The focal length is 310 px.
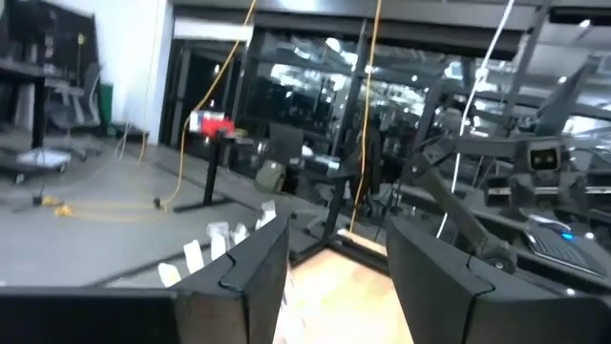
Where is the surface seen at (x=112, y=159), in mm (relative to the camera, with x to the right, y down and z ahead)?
(-2475, -203, 3867)

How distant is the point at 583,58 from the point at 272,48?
3383 millimetres

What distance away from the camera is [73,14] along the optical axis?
124.43 inches

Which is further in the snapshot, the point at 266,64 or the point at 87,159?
the point at 266,64

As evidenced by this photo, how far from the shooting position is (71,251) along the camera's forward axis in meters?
1.943

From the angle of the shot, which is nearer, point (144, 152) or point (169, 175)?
point (169, 175)

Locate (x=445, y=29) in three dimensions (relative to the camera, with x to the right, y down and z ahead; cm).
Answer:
(140.2, -149.3, 313.5)

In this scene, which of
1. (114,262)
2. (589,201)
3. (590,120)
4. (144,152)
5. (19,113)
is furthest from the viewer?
(144,152)

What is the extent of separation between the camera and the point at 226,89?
448.7 cm

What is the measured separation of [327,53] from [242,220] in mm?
2275

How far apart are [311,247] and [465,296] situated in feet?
2.467

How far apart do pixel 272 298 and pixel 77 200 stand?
322.1 cm

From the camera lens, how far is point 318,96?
155.18 inches

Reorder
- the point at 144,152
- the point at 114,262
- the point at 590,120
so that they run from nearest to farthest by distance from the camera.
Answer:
the point at 114,262 < the point at 590,120 < the point at 144,152

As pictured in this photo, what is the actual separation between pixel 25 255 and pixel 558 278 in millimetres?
2598

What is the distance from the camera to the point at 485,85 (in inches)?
124.88

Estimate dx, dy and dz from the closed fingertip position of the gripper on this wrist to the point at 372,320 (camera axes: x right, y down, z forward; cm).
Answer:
(11.2, 25.6, 47.2)

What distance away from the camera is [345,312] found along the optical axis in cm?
58.5

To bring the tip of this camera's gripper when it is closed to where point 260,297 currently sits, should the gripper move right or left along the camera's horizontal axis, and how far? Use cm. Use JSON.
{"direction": "left", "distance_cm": 2.1}

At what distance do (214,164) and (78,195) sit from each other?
3.916ft

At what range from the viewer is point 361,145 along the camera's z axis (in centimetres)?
290.5

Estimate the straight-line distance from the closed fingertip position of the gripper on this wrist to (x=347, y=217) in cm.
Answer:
349.2

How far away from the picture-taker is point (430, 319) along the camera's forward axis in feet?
0.246

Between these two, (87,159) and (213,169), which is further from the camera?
(87,159)

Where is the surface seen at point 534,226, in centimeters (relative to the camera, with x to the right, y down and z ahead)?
(93.6, 21.4, 126.8)

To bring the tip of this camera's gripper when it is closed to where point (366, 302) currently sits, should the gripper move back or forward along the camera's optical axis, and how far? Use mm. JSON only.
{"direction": "forward", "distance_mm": 524}

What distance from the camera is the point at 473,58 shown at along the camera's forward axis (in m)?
3.205
